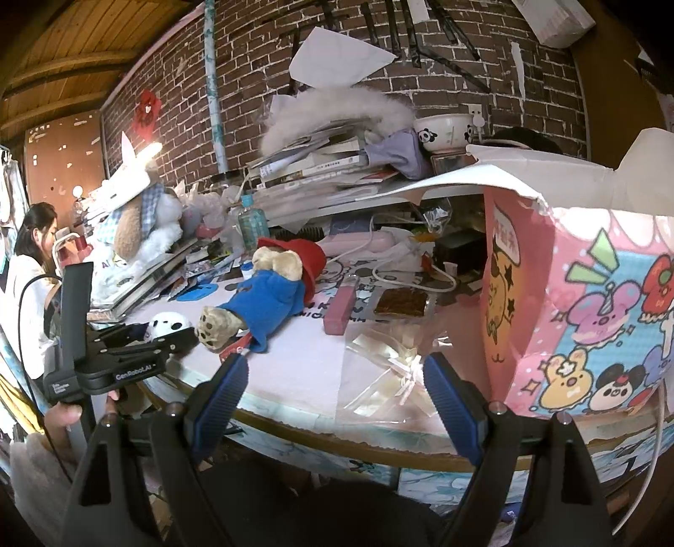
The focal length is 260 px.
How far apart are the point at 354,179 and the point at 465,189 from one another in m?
0.179

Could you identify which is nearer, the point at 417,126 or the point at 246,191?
the point at 417,126

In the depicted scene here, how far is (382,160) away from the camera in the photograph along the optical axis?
0.394 metres

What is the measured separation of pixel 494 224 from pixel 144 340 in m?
0.343

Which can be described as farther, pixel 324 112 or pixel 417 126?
pixel 324 112

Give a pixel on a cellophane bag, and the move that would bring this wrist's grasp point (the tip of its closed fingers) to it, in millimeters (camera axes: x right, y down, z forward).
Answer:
(388, 370), offset (38, 28, 55)

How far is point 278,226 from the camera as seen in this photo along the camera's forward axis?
0.446 meters

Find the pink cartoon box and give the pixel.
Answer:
[590, 295]

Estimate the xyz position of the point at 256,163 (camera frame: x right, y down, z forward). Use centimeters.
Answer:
(-16.6, -25.3, 47.1)

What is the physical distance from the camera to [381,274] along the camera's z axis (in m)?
0.327

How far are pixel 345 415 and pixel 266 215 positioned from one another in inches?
15.13

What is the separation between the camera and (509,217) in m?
0.104

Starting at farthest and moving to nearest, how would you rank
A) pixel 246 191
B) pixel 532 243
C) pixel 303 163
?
1. pixel 246 191
2. pixel 303 163
3. pixel 532 243

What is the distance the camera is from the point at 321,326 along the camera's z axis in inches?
9.84

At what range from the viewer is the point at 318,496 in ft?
0.688

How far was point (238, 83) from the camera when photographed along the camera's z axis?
649 millimetres

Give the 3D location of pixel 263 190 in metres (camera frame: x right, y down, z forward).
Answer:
(-0.158, -0.206, 0.513)

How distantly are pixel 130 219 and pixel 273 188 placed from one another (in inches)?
10.62

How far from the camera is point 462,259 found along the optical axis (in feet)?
0.942
